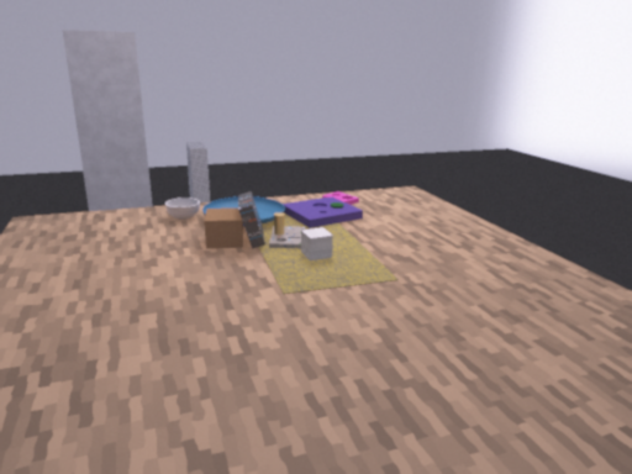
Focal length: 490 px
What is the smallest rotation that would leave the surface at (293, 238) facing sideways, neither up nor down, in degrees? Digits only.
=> 88
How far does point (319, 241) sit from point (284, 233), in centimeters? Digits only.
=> 14.5
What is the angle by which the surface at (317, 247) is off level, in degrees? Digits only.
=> 90
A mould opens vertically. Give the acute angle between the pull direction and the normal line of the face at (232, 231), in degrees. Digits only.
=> 90
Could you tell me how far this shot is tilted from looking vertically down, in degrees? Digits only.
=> 69
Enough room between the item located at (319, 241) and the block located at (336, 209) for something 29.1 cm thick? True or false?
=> False
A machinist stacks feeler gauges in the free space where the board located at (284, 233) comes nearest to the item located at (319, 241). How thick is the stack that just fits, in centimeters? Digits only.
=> 1.8
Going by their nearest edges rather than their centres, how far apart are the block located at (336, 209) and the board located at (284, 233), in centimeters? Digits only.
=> 2.2
